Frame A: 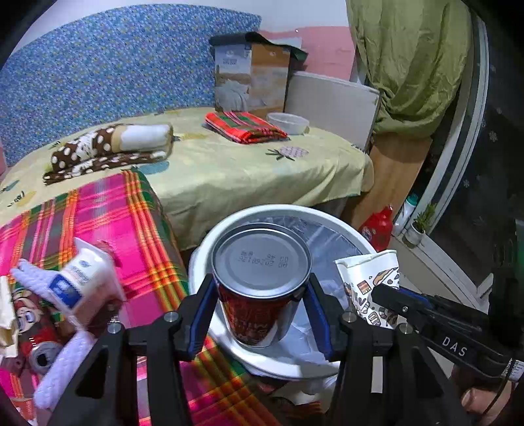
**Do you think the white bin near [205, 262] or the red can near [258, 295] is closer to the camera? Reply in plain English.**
It's the red can.

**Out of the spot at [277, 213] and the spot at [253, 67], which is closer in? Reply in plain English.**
The spot at [277, 213], I think.

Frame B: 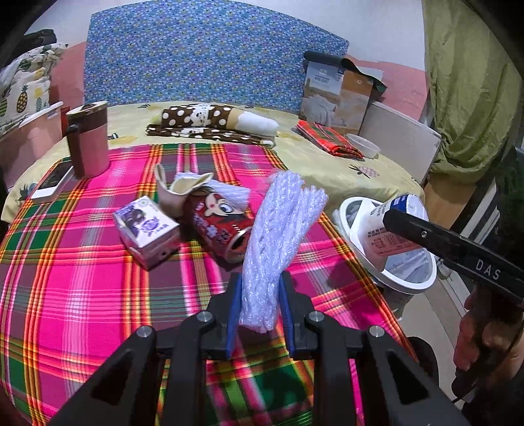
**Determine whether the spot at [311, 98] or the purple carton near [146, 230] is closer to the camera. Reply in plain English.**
The purple carton near [146, 230] is closest.

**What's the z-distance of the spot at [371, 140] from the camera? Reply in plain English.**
The spot at [371, 140] sits about 118.1 cm away.

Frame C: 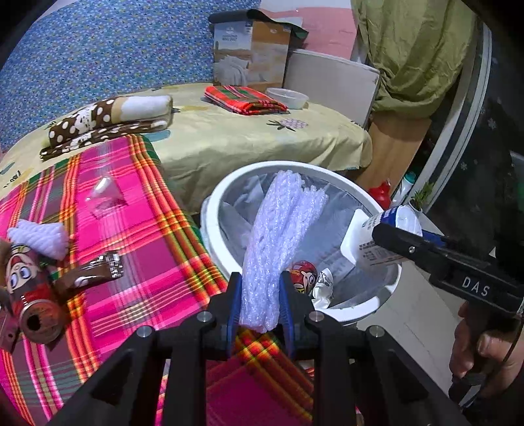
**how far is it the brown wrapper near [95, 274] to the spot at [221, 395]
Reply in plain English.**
roughly 13.5 cm

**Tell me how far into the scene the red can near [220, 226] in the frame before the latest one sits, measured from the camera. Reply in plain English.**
Depth: 19.2 cm.

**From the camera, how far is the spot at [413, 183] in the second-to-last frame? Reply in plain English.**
That's 84.4 cm.

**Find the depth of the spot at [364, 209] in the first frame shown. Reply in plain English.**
Looks like 100.2 cm.

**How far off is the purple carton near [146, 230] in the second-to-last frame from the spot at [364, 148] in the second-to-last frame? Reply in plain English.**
118.3 cm or so.

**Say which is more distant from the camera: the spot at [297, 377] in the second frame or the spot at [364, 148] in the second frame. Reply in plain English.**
the spot at [364, 148] in the second frame

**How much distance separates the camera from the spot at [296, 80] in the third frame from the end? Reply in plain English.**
It's roughly 101.7 cm from the lens.

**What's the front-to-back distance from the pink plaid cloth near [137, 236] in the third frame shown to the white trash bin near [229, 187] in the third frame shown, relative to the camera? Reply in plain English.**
It's 7.0 cm deeper.

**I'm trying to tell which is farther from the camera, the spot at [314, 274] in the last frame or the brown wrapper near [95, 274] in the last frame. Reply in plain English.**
the spot at [314, 274] in the last frame

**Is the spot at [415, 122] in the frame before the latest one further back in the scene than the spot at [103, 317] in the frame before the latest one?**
Yes.

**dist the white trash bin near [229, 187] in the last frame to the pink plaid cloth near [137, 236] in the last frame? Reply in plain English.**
Close to 12.1 cm.

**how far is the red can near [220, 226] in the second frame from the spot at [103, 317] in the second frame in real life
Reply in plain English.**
Approximately 14.8 cm.

